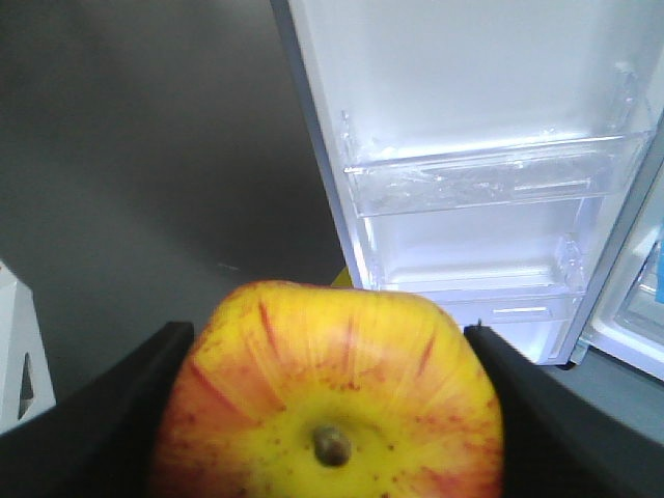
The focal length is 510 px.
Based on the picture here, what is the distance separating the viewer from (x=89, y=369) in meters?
1.261

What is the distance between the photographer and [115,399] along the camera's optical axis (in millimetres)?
83

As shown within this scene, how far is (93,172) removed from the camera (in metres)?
1.716

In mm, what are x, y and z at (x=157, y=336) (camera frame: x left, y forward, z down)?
(37, 110, 23)

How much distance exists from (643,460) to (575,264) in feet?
2.267

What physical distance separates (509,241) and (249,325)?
2.174 ft

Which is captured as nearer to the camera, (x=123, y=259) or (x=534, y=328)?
(x=534, y=328)

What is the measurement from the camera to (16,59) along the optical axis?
2.305 metres

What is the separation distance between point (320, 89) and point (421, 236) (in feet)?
0.976

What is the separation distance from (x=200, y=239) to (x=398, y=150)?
997 millimetres

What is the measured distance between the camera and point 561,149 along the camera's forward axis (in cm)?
46.6

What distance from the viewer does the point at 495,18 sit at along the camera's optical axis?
44.5 cm

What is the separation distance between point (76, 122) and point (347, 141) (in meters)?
1.709

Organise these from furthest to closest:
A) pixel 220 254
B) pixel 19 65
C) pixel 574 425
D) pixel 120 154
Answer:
pixel 19 65
pixel 120 154
pixel 220 254
pixel 574 425

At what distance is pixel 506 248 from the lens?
28.26 inches

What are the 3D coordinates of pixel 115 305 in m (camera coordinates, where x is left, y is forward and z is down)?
(0.571, 1.363, 0.201)

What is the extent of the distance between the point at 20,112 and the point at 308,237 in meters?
1.404

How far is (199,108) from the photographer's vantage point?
182.3cm

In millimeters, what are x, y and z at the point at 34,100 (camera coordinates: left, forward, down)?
(1184, 2066, -516)

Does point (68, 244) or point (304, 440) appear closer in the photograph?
point (304, 440)

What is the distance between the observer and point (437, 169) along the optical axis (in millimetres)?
494

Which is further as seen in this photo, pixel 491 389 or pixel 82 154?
pixel 82 154

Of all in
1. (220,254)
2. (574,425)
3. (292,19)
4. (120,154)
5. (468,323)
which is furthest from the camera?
(120,154)
